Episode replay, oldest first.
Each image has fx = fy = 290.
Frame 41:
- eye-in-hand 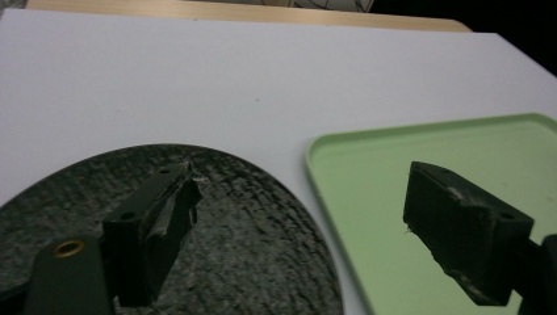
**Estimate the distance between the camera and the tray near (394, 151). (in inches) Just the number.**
11.6

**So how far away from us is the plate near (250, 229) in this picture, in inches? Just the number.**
7.8

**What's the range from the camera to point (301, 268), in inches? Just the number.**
7.3

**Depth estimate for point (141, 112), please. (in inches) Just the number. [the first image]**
10.2

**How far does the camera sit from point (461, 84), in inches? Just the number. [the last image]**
16.5

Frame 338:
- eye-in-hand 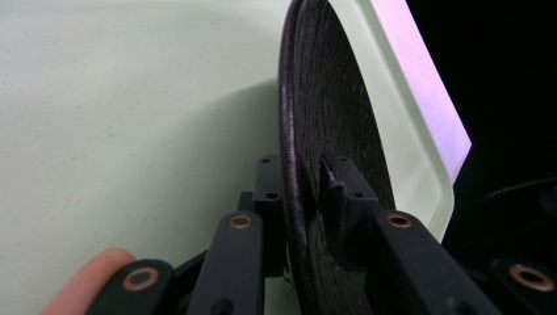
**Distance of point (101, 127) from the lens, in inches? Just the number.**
4.6

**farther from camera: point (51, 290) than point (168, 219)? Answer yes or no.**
No

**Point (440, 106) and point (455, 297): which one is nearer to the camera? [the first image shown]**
point (455, 297)

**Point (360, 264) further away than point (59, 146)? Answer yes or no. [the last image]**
No

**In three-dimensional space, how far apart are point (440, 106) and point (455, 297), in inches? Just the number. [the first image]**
9.7

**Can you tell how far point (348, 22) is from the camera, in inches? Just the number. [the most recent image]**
10.9

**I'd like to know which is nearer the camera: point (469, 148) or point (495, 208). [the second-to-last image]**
point (495, 208)

